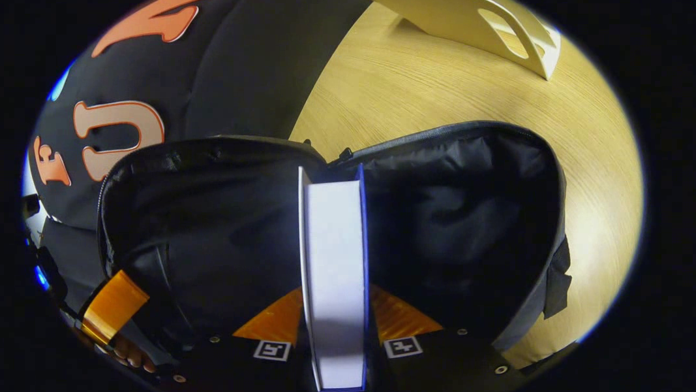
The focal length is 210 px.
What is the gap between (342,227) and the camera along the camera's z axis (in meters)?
0.11

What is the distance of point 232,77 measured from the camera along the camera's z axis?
0.37 m

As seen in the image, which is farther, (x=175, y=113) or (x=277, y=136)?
(x=277, y=136)

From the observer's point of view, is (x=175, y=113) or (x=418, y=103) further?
(x=175, y=113)

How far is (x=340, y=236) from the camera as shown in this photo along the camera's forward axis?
11.1cm

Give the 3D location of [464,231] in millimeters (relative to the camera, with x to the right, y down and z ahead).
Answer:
(113, 37, 178)

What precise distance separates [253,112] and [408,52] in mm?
421

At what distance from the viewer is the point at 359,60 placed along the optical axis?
0.36m

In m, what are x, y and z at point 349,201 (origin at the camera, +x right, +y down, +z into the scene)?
(0.001, 0.003, 0.116)

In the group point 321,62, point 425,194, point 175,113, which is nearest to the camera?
point 425,194

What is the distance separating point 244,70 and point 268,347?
0.55 m

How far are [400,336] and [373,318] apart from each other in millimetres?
23

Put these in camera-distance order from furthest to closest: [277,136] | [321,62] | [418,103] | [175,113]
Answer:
1. [277,136]
2. [321,62]
3. [175,113]
4. [418,103]

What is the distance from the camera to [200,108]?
1.250 ft

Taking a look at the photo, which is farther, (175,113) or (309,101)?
(309,101)

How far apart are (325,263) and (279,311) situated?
43mm

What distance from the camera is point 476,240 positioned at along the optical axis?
0.551 feet

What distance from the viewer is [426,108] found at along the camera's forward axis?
24.7cm

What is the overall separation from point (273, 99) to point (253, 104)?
0.189 ft

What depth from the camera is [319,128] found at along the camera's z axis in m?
0.48

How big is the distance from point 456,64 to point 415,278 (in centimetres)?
30.2

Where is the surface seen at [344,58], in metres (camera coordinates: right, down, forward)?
(0.001, -0.374, 0.403)

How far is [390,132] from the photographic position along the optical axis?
304 millimetres
